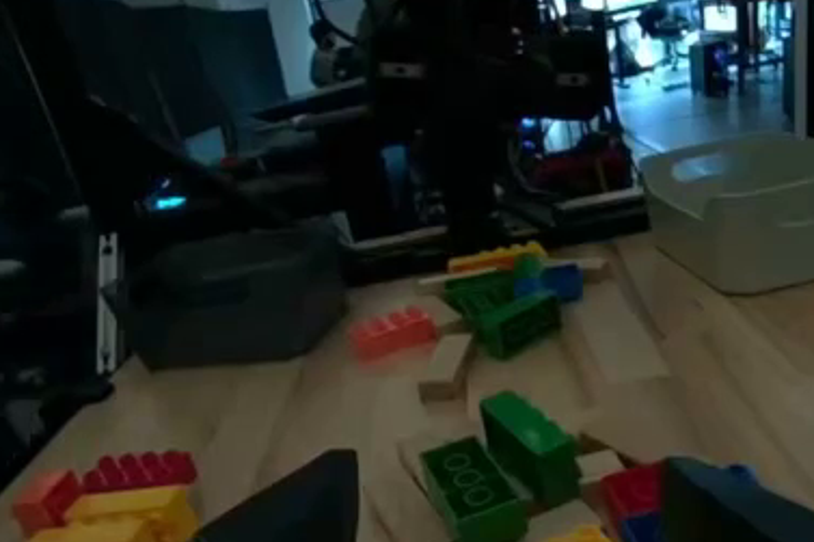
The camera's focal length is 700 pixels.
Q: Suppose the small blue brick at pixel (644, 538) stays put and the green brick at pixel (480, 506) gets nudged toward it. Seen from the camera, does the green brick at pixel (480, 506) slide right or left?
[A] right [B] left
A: A
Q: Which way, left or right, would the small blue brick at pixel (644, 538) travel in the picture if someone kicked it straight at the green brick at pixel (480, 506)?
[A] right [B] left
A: B
